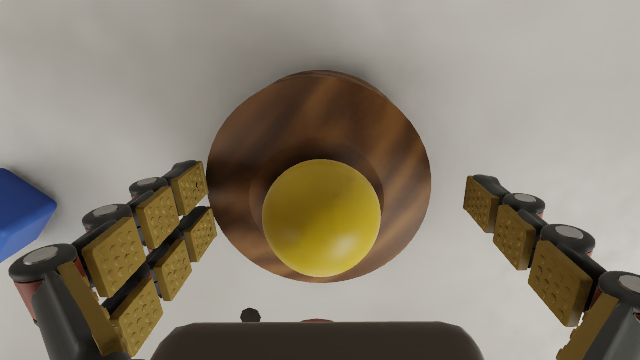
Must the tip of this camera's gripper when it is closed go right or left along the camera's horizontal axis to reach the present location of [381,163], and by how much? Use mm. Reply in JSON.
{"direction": "right", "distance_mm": 22}

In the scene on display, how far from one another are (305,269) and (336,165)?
0.138 ft

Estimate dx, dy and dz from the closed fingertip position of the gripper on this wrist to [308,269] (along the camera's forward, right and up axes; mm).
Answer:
(-47, -12, -26)

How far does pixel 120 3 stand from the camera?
18.1cm

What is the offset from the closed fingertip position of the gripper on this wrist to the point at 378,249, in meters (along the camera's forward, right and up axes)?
(0.009, 0.025, -0.031)

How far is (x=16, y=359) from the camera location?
302mm

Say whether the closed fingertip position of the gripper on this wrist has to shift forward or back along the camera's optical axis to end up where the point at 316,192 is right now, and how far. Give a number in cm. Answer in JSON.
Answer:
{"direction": "back", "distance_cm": 5.2}

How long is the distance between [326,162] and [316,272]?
43mm

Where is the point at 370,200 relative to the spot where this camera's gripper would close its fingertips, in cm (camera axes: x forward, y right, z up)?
(-4.6, 1.2, 0.0)

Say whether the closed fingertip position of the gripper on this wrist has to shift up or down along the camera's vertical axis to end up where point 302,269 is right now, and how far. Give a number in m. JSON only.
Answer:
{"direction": "down", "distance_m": 0.026}

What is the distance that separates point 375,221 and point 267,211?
0.138 feet

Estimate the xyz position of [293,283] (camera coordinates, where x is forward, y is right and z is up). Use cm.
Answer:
(25.3, -2.1, -8.2)

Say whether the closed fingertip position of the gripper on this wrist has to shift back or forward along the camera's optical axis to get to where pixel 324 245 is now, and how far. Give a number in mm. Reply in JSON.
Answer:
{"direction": "back", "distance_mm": 55}

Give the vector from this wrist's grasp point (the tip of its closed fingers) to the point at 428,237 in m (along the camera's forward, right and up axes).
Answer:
(0.063, 0.071, -0.034)

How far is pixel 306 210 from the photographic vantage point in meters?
0.11

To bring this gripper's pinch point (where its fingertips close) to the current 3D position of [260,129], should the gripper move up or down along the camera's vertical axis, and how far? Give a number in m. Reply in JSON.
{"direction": "up", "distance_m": 0.032}

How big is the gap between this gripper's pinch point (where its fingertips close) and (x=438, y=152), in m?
0.08

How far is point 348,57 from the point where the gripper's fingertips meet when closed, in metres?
0.08

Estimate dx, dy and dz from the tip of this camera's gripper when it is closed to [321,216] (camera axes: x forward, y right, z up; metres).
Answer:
(-0.055, -0.007, -0.005)

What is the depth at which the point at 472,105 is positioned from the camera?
0.638 feet
